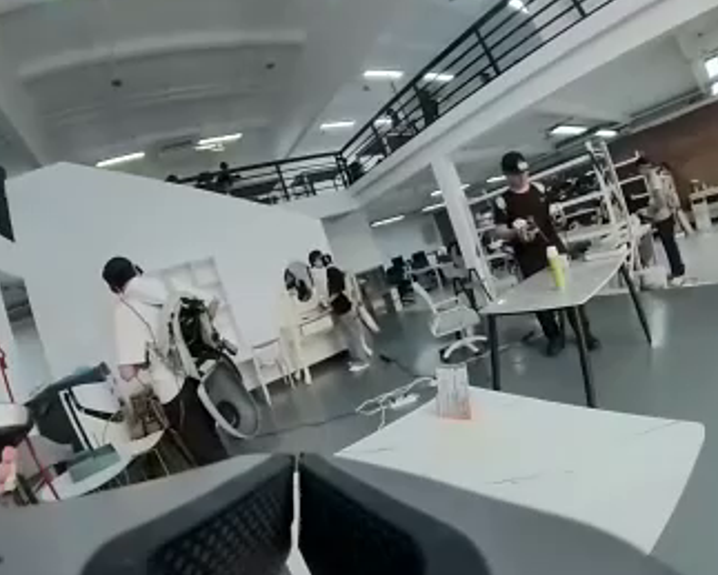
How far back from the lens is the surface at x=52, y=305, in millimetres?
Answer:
It's roughly 2879 mm from the lens.
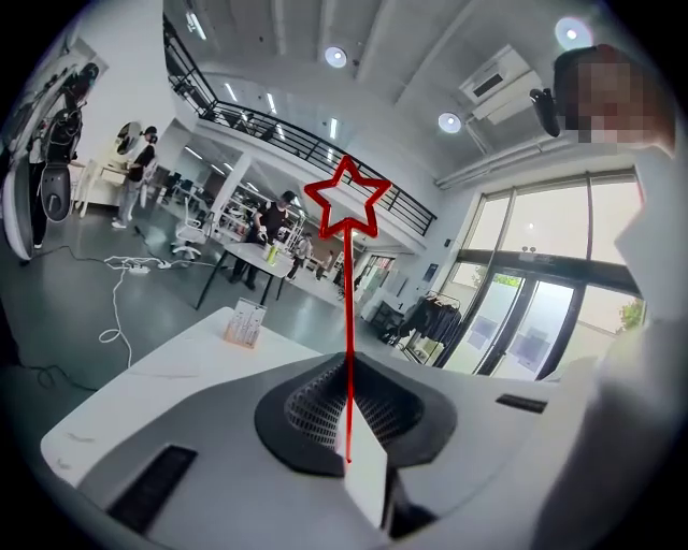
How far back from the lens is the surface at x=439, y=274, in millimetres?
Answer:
It's roughly 3306 mm from the lens.
